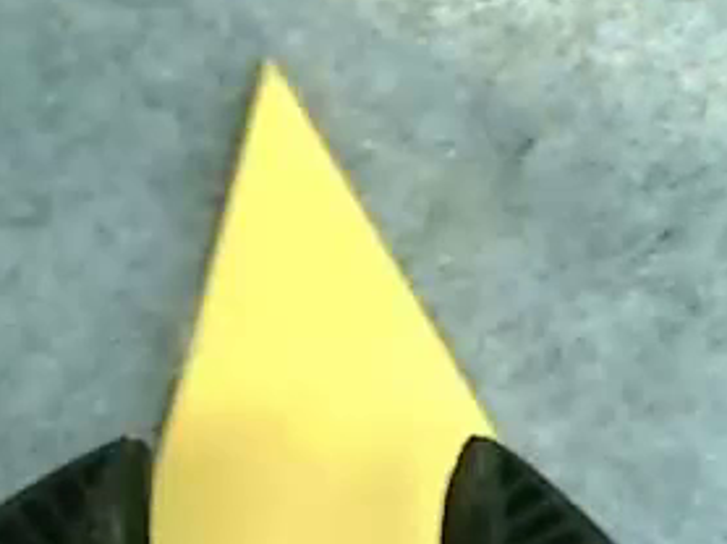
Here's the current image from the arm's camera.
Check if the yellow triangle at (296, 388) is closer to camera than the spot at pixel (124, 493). no
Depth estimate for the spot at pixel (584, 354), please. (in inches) 6.1 inches
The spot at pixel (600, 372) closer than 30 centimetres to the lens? yes
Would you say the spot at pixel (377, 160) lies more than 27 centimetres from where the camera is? no
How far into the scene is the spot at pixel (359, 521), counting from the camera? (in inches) 6.3 inches
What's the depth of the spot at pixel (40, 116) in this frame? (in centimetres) 13.6 centimetres
